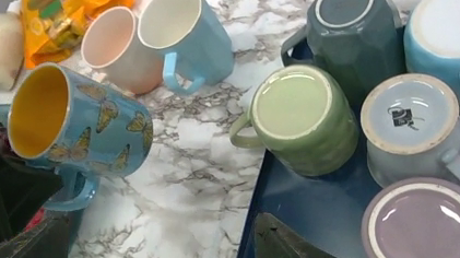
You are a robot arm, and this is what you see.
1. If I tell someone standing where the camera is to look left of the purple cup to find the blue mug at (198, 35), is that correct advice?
Yes
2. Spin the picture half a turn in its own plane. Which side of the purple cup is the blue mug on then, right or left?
Right
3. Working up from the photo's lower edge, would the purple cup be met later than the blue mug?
No
